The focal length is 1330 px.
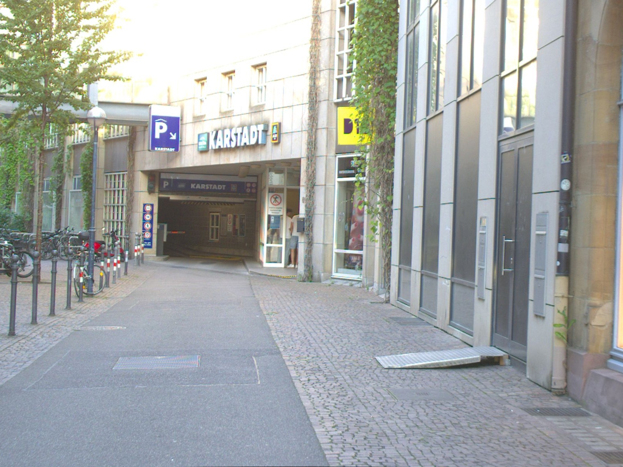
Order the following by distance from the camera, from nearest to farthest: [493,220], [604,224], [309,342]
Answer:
1. [604,224]
2. [493,220]
3. [309,342]

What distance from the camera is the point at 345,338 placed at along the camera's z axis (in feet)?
57.0

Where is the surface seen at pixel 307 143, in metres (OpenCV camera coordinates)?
(-0.11, -2.42, 35.91)

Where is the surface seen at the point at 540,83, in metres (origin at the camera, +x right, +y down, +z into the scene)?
(2.30, -1.50, 13.48)

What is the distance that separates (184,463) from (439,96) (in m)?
13.2

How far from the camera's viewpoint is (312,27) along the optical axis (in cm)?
3567

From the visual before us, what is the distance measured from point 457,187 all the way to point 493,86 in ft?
9.70

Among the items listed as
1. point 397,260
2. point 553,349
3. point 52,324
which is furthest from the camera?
point 397,260

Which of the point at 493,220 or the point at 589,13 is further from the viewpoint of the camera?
the point at 493,220

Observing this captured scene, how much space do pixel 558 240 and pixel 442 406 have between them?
199 centimetres

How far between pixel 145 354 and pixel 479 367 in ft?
12.8

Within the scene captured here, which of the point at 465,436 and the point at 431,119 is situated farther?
the point at 431,119

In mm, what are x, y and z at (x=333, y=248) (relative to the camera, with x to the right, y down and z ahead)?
(577, 395, 34227)

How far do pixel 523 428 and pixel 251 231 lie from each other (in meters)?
42.9

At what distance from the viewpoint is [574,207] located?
11665 mm

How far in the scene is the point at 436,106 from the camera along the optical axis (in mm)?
20849

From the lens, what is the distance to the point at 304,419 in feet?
33.9

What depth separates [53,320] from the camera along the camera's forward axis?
20.3 m

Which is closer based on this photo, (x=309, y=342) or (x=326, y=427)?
(x=326, y=427)

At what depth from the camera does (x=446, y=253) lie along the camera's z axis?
1922 cm

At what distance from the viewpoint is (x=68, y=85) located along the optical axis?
33283mm

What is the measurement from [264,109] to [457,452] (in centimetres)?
3020

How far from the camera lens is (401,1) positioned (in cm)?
2501
